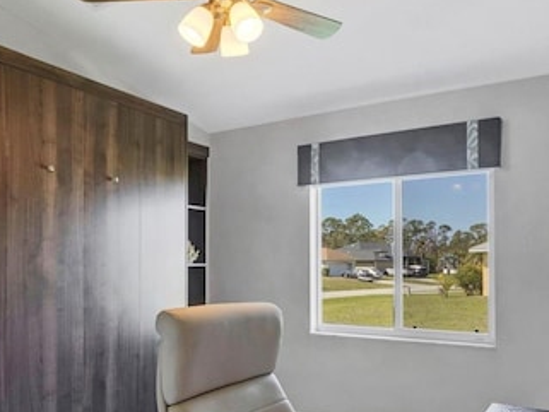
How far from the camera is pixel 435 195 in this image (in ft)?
12.4

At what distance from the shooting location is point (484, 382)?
3359mm

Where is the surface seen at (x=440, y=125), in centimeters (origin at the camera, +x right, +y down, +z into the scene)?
(110, -52, 365)

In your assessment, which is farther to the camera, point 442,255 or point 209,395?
point 442,255

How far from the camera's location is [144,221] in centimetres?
332

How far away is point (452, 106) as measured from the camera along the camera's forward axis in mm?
3643

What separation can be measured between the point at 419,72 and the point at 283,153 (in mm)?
1256

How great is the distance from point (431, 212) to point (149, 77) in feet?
7.21

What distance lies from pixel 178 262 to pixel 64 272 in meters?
0.89

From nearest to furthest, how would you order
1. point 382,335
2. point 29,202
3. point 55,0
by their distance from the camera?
point 29,202, point 55,0, point 382,335

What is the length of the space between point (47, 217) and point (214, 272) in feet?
6.62

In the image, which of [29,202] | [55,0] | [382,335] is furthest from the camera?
[382,335]

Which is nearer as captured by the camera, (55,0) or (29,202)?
(29,202)

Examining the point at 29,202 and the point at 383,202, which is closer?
the point at 29,202

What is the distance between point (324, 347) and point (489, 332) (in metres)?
1.20

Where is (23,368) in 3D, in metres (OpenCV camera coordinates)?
(-1.22, 0.79, 2.57)

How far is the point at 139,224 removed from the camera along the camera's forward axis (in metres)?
3.28

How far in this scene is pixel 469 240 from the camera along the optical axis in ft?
11.8

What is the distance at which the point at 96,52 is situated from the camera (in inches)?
145

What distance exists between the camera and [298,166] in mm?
4225

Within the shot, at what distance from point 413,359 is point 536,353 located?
2.54ft

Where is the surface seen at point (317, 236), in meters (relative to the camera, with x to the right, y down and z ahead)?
(0.33, 0.25, 4.20)

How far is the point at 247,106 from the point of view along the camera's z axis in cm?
423
